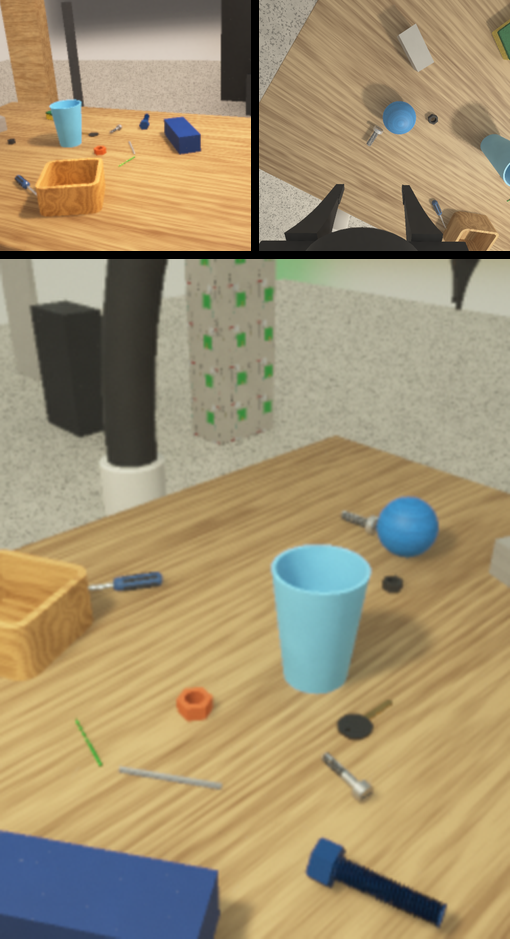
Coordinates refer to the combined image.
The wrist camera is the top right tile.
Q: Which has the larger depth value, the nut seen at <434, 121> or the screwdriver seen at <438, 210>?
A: screwdriver
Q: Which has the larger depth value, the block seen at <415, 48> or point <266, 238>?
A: point <266, 238>
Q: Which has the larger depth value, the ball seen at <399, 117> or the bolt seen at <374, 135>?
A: bolt
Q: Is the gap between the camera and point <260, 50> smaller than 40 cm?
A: no
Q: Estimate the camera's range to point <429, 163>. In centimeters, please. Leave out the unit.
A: 44.2
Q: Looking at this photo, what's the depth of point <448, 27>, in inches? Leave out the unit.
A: 12.9
